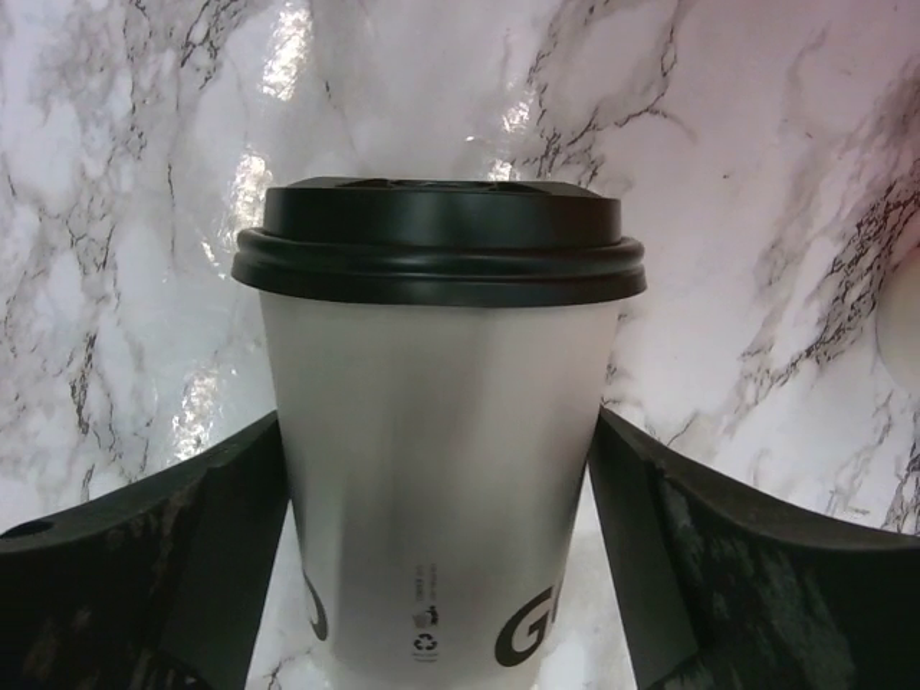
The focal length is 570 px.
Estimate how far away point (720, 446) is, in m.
0.20
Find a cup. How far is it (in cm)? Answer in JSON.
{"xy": [439, 315], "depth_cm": 9.1}
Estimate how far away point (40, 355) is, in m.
0.17
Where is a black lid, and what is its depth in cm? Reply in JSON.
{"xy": [339, 237], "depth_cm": 9.5}
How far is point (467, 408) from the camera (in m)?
0.10
